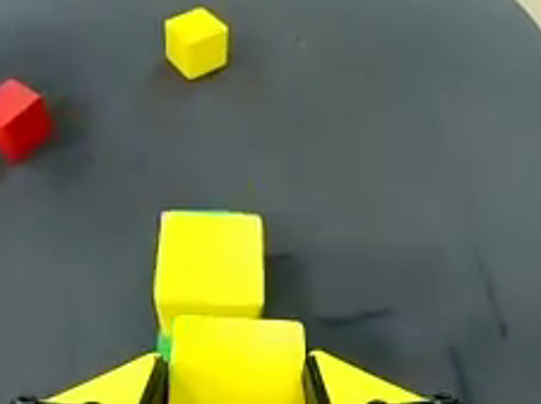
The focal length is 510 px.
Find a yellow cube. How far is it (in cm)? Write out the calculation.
Position in the image: (193, 34)
Edge pixels: (166, 46), (226, 40)
Size in pixels = sqrt((226 - 166)^2 + (46 - 40)^2) = 60 px
Real size: about 3.9 cm
Distance from the camera = focal length * real size / size in pixels = 510 * 3.9 / 60 = 33.1 cm
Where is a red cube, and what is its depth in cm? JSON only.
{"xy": [10, 114], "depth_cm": 25.5}
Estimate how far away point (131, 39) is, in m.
0.35
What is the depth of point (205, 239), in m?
0.15
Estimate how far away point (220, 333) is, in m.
0.11
